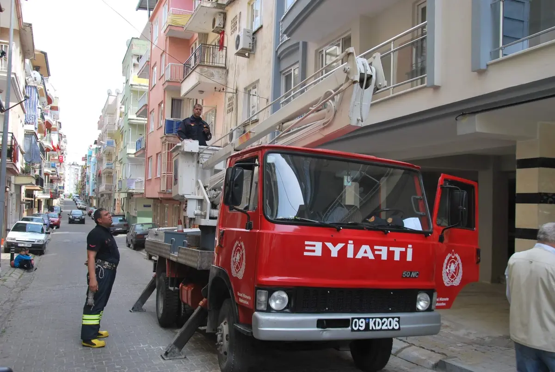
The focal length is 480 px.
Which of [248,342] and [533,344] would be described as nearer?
[533,344]

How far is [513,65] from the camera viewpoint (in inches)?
246

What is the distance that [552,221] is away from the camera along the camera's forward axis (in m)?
6.93

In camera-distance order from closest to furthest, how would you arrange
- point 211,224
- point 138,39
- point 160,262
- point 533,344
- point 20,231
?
point 533,344, point 211,224, point 160,262, point 20,231, point 138,39

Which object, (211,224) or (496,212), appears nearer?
(211,224)

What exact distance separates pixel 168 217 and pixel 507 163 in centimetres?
2451

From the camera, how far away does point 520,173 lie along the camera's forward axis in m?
7.11

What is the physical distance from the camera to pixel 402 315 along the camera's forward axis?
4723mm

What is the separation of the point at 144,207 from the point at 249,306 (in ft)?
130

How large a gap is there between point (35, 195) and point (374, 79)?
194 ft

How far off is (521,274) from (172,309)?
5.32 metres

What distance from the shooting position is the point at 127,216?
159ft

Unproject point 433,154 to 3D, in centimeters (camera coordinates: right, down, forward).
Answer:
(311, -63, 964)

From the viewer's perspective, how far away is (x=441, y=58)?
295 inches

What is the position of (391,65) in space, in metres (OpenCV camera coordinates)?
(2.11, -2.23, 8.92)

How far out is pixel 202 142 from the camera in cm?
845

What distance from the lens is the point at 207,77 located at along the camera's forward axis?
19.8 metres

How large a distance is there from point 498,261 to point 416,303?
25.9ft

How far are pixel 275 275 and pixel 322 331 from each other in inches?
26.5

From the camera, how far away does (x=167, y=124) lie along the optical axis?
85.1 feet

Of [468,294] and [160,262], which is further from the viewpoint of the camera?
[468,294]

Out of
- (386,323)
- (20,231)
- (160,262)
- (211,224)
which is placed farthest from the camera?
(20,231)

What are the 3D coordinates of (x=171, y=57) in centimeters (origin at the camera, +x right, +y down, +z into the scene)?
(-624, -756, 2845)
